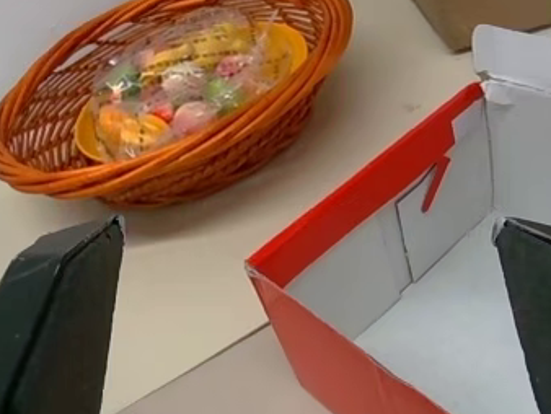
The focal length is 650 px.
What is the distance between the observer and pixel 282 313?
252 millimetres

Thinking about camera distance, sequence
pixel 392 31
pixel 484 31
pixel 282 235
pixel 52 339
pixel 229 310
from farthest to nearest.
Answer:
1. pixel 392 31
2. pixel 229 310
3. pixel 484 31
4. pixel 282 235
5. pixel 52 339

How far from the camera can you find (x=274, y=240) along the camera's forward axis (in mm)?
254

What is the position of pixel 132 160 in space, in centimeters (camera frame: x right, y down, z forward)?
(-8.1, -2.7, 36.4)

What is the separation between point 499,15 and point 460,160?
196 mm

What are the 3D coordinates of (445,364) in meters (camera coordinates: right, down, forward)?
(0.074, 0.069, 0.282)

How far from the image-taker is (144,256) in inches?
15.96

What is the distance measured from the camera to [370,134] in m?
0.43

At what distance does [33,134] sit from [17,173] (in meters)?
0.10

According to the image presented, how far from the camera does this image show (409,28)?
1.726 feet

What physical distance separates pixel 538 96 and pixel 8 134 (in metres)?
0.36

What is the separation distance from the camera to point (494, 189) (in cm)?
33.7

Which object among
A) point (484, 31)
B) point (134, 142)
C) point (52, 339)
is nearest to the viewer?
point (52, 339)

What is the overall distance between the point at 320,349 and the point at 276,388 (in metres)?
0.07

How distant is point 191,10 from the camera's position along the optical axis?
0.55m

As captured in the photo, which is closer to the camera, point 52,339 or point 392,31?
point 52,339

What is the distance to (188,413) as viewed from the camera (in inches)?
11.99

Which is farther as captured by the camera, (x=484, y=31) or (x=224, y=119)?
(x=224, y=119)

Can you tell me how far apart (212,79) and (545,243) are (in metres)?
0.38

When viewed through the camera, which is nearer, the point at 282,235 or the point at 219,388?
the point at 282,235

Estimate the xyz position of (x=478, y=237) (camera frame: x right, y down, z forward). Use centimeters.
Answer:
(10.4, 1.5, 33.3)

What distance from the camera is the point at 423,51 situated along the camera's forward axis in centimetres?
49.3

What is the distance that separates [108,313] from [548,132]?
0.807ft
